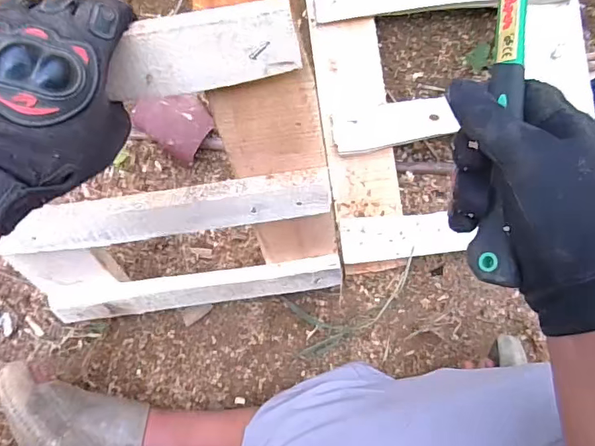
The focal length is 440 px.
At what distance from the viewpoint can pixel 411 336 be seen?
0.57m

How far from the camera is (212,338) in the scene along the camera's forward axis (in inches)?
23.39

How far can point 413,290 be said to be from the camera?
1.943 feet

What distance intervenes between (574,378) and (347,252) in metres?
0.36

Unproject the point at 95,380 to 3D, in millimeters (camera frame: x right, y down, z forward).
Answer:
(-249, 196, 593)

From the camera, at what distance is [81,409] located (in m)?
0.49

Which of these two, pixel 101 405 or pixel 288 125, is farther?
pixel 101 405

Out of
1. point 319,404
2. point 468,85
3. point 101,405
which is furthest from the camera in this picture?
point 101,405

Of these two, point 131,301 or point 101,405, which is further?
point 131,301

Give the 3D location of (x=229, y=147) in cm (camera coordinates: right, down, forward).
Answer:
(-6.0, -6.8, 40.2)

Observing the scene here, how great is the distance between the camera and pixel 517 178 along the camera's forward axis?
0.725ft

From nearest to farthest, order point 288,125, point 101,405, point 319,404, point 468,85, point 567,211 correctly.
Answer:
point 567,211, point 468,85, point 288,125, point 319,404, point 101,405

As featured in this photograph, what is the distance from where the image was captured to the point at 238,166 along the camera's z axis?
16.49 inches

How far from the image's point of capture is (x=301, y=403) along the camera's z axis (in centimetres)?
46.0

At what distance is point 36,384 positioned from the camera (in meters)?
0.49

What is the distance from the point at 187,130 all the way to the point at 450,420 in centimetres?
46.8

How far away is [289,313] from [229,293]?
0.276 ft

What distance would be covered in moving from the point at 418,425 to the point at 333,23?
49.3cm

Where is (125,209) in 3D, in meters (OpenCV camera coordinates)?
(-0.158, -0.014, 0.430)

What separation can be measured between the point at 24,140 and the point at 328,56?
1.405 feet

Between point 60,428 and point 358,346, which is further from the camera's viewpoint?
point 358,346

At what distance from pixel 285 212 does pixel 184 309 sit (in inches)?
9.65

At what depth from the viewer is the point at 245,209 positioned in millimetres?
439
